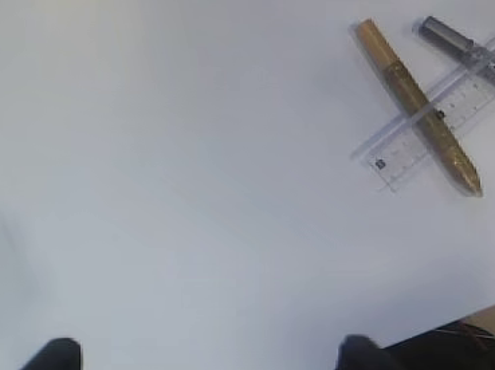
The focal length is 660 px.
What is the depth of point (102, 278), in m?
0.386
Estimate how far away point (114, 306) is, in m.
0.384
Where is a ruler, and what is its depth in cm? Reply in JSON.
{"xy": [399, 150], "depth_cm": 41.2}
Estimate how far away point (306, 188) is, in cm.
40.4
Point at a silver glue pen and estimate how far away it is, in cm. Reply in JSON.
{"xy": [472, 55], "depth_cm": 41.8}
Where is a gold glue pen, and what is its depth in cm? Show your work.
Pixel: (446, 149)
Opposite edges: (360, 23), (479, 196)
Span in pixels = sqrt((479 - 360)^2 + (196 - 23)^2) = 210 px
Real span ≈ 13.0 cm
Distance = focal length * real span / span in pixels = 660 * 13.0 / 210 = 40.9 cm
